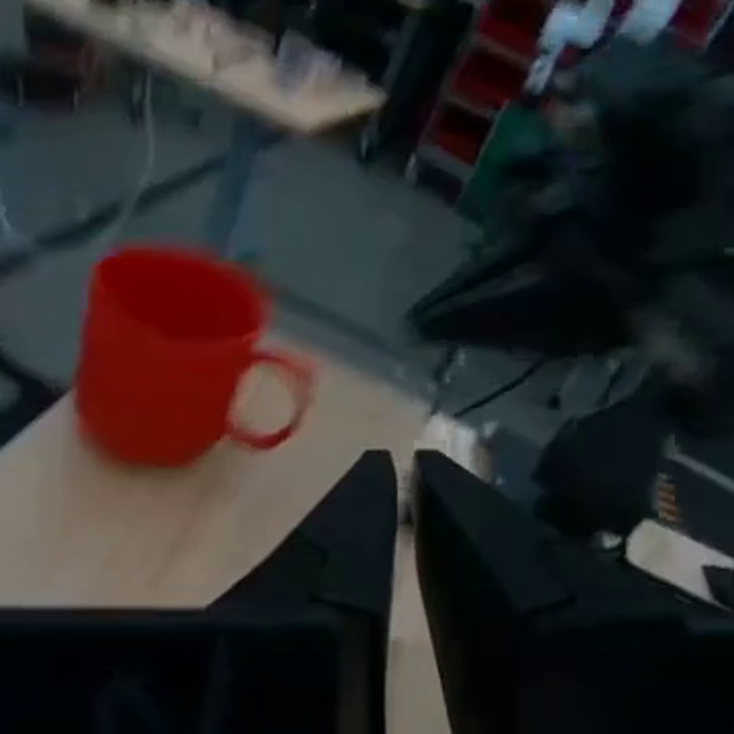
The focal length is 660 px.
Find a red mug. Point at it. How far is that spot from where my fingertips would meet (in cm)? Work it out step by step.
Where the fingertips would meet: pixel (414, 488), depth ≈ 11.0 cm
Red mug: pixel (178, 304), depth ≈ 36.3 cm
Forward = object depth - fingertip depth = 36.3 - 11.0 = 25.3 cm
Right of the fingertips ≈ -10.6 cm
Down from the fingertips ≈ -5.7 cm
Straight-line distance = √(forward² + right² + down²) = √(25.3² + (-10.6)² + (-5.7)²) = 28.0 cm
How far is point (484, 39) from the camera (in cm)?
352.2
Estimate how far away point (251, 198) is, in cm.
302.8
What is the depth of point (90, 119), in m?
3.089
